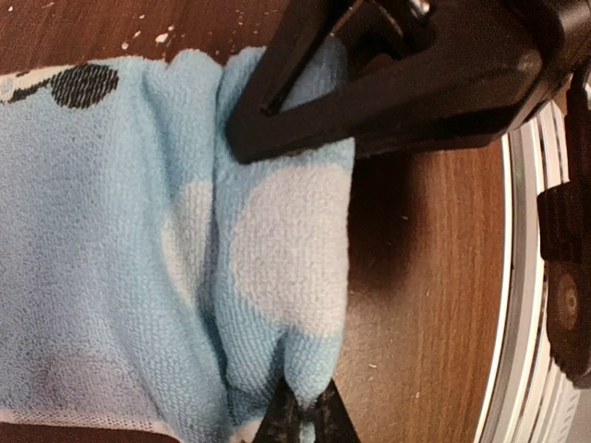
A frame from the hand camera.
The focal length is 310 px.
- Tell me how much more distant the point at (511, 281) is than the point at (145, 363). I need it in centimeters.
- Roughly 8.1 cm farther from the camera.
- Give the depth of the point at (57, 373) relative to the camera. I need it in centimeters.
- About 7.1 cm.
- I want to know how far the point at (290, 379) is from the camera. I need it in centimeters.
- It's roughly 7.7 cm from the lens.
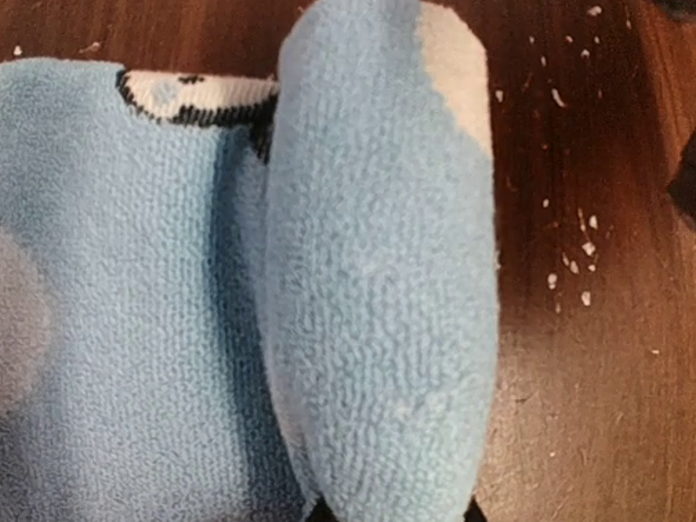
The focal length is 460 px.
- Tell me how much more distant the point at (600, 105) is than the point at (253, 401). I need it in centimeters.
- Roughly 3.7 cm farther from the camera.
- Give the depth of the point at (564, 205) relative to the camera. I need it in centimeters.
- About 12.5 cm.
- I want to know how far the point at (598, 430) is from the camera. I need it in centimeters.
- It's roughly 12.1 cm from the lens.
